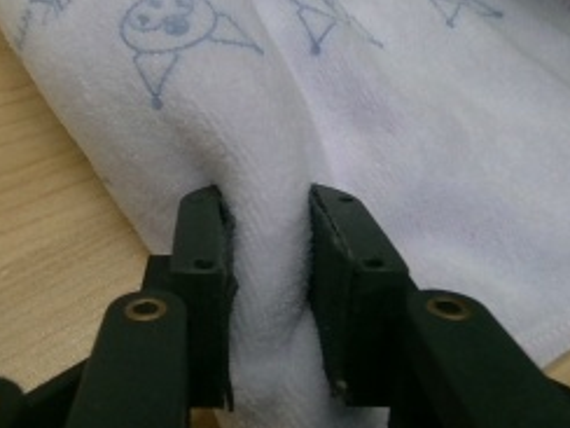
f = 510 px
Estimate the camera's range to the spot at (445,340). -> Depth: 6.6 centimetres.
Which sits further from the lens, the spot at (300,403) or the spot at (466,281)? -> The spot at (466,281) lies farther out.
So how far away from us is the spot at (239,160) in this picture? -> The camera is 9.0 centimetres from the spot at (239,160).
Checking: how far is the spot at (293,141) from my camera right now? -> About 9.7 centimetres from the camera.
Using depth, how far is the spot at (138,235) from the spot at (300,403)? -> Roughly 5.7 centimetres in a straight line.
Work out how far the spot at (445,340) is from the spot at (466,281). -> Straight line: 5.1 centimetres.
